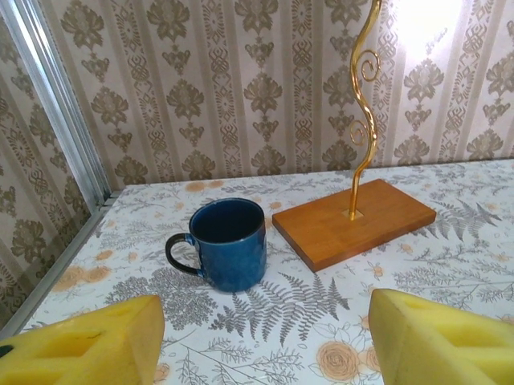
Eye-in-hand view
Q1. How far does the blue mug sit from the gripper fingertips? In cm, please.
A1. About 24.0 cm from the blue mug.

